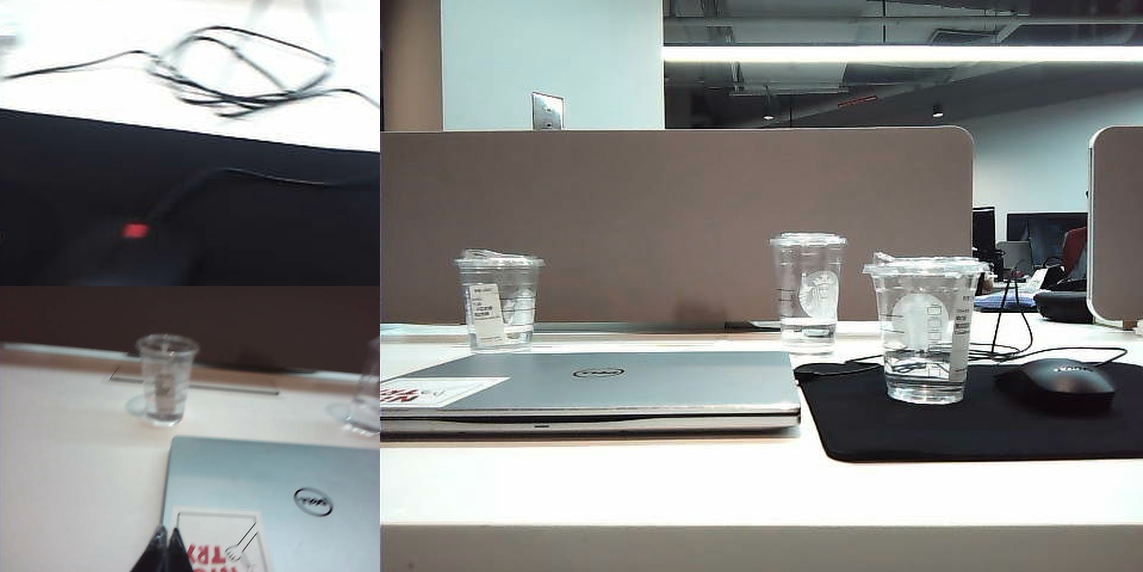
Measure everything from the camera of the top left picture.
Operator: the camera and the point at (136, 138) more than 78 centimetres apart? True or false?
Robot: False
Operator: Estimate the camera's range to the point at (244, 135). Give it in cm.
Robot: 42.5 centimetres
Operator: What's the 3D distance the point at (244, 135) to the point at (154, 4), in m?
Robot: 0.222 metres
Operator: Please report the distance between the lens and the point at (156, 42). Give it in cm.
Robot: 53.6 centimetres
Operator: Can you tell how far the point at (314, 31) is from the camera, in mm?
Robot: 569 millimetres
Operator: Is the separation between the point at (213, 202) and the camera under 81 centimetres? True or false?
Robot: True
